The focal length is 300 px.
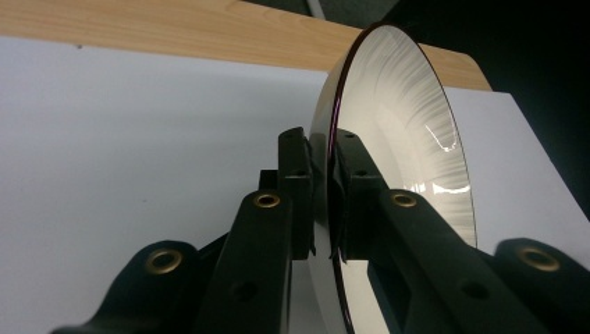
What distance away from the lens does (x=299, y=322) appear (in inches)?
7.17

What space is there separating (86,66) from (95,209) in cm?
9.3

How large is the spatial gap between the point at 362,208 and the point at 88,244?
0.458ft

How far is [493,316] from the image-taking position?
0.148 feet

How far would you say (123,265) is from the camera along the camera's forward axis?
0.498 feet

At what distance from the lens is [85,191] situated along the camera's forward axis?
15.7 cm

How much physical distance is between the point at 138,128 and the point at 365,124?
13.9 centimetres

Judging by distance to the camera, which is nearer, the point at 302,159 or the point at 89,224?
the point at 302,159

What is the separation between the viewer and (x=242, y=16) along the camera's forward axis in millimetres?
297

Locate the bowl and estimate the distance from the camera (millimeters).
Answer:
(407, 125), 199 millimeters

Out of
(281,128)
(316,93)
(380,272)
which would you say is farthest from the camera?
(316,93)

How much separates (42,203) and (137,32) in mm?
150

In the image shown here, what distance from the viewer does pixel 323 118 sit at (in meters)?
0.110

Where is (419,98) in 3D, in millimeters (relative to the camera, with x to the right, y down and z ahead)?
(80, -44, 194)

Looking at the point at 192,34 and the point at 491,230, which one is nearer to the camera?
the point at 192,34

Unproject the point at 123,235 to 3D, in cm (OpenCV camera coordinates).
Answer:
(-9.0, 3.6, 15.7)

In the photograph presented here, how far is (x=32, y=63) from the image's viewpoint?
0.171m

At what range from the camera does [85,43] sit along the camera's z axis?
210mm
